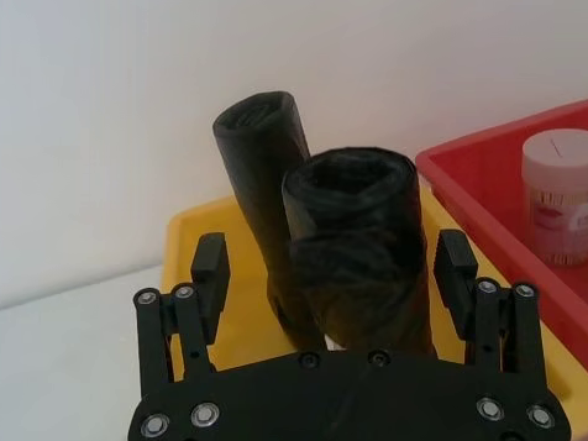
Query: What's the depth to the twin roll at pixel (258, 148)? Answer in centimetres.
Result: Depth: 21.7 cm.
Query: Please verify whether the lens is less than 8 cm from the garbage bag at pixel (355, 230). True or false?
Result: false
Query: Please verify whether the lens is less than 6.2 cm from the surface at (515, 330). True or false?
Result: false
